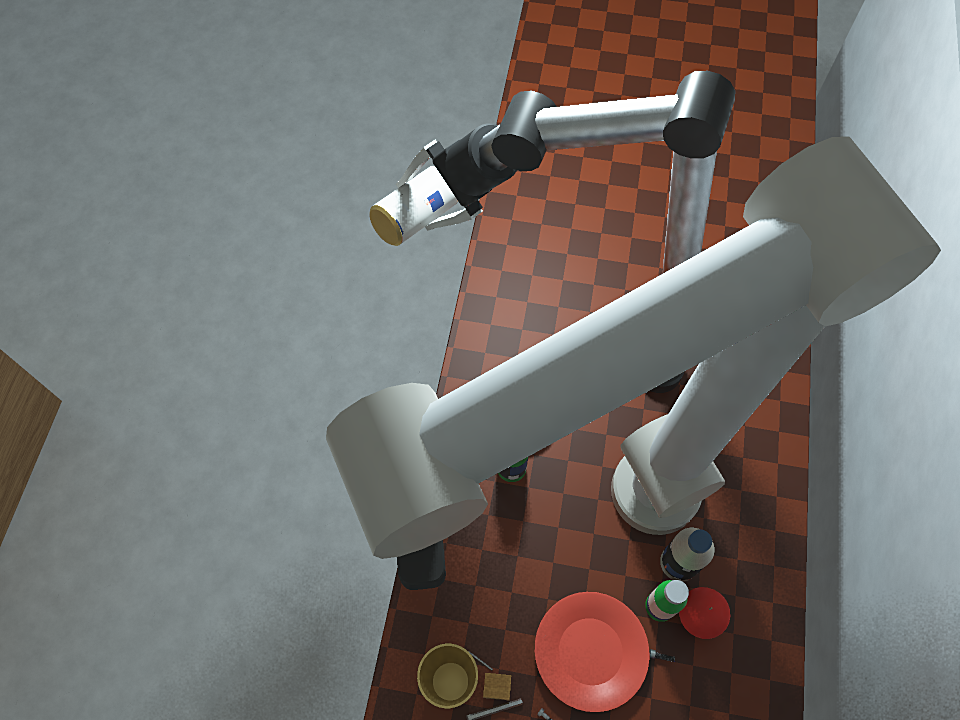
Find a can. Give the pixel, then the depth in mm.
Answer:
(411, 207), 1184 mm

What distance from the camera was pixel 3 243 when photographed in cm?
253.3

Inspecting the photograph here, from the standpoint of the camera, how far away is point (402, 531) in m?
0.669

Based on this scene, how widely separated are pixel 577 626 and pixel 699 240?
1.899ft

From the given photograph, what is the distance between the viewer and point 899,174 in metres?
1.428

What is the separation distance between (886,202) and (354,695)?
5.694ft

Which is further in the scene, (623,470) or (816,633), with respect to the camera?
(816,633)

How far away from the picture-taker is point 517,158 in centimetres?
94.7

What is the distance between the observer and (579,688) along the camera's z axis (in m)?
1.189

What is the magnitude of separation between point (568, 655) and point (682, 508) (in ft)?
0.872

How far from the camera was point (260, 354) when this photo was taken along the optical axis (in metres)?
2.371

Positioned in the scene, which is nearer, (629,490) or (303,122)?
(629,490)

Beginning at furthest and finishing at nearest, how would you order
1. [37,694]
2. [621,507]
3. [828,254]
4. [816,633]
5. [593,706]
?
1. [37,694]
2. [816,633]
3. [621,507]
4. [593,706]
5. [828,254]

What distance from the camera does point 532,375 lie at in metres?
0.678

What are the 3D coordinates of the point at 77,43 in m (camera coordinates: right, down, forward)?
(-1.363, -1.072, 2.873)

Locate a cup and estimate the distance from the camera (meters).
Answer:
(447, 675), 1.201 meters

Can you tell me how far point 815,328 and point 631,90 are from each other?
103.5cm

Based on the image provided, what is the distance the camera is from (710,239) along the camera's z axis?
1513 mm

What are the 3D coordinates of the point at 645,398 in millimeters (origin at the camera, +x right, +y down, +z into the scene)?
(270, 63, 1383)
